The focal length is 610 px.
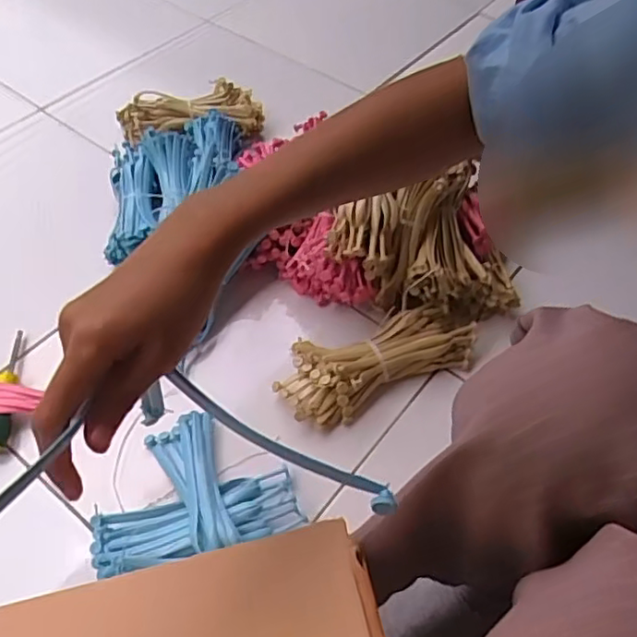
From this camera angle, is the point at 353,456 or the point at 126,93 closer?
the point at 353,456

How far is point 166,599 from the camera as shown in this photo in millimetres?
362

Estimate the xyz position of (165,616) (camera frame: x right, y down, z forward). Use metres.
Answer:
(-0.090, 0.175, 0.359)

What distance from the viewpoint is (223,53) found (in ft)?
3.838

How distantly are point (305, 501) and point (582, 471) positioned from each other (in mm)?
423

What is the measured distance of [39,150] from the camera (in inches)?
36.72

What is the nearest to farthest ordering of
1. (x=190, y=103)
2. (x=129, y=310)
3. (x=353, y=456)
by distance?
(x=129, y=310)
(x=353, y=456)
(x=190, y=103)

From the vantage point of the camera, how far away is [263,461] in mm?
659

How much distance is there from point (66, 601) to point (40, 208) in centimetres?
74.1

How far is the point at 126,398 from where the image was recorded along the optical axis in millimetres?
282

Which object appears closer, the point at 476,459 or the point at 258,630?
the point at 476,459

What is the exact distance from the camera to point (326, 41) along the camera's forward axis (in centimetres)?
137.8

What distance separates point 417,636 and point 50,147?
2.738 ft

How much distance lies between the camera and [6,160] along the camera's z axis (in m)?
0.923

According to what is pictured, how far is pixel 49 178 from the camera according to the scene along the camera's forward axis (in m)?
0.939

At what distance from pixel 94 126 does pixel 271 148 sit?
1.387 feet

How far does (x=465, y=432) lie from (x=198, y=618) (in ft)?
0.646

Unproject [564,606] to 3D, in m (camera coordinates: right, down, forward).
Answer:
(0.092, 0.108, 0.229)

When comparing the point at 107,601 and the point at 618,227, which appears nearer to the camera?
the point at 107,601

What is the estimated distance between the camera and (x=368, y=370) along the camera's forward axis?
2.250ft

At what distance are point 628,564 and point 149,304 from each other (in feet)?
0.735

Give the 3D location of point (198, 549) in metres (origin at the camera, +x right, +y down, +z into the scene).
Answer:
(-0.115, 0.223, 0.589)

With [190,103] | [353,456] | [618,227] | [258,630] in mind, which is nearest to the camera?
[258,630]
